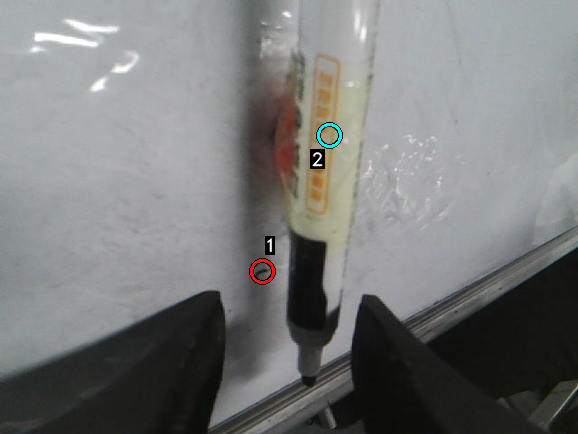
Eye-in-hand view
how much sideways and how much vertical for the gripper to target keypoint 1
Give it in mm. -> 8 left; 3 up
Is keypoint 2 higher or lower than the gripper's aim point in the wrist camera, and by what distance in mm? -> 53 up
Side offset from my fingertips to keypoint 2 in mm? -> 8 right
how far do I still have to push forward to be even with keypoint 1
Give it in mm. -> 24
